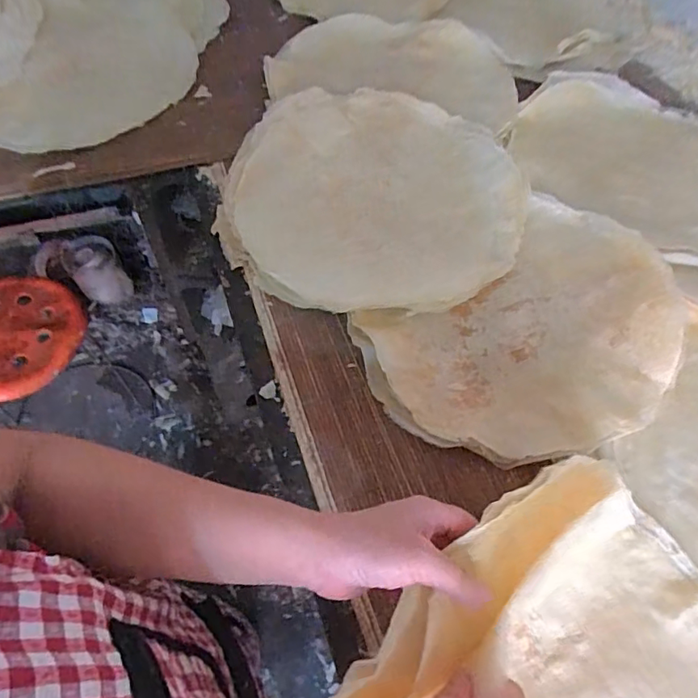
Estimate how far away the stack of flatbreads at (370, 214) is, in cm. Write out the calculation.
Edges: (217, 208), (526, 208)
Physical size ≈ 39.0 cm
Size in pixels = 526 - 217 = 309 px
Focal length ≈ 530 px
Depth = focal length · physical size / size in pixels = 530 · 39.0 / 309 = 66.9 cm
